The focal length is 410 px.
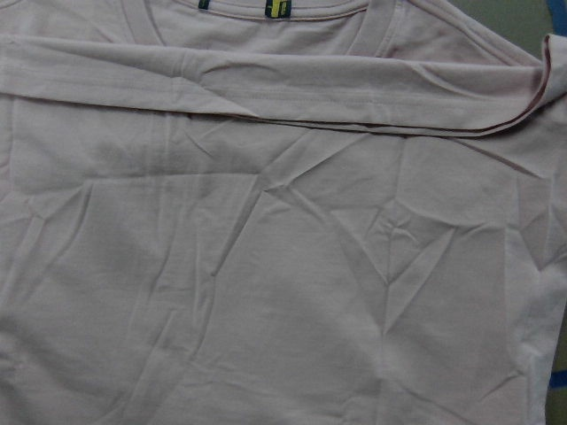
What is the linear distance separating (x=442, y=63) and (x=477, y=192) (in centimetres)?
8.4

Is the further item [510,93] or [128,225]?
[128,225]

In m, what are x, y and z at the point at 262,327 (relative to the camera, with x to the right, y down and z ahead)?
(-0.015, 0.078, 0.274)

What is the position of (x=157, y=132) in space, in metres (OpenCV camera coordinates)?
(-0.087, -0.054, 0.280)

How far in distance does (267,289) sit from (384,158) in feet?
0.38

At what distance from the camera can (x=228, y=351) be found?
0.28 metres

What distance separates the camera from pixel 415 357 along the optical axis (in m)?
0.26

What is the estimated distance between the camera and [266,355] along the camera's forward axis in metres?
0.27

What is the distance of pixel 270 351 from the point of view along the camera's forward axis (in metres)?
0.27

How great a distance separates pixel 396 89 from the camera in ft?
0.85

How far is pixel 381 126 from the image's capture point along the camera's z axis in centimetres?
26.2

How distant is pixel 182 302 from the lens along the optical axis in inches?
11.05

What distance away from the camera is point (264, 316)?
0.27 meters

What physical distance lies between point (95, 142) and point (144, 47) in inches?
2.91

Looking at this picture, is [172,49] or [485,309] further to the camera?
[172,49]

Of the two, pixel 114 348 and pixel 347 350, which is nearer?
pixel 347 350

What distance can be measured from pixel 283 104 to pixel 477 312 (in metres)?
0.18

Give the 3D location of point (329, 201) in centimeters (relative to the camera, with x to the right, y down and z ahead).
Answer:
(2.9, -0.6, 26.7)

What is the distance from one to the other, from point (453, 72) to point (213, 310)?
218 millimetres

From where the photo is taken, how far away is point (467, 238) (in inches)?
10.06

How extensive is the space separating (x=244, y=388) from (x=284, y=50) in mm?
226
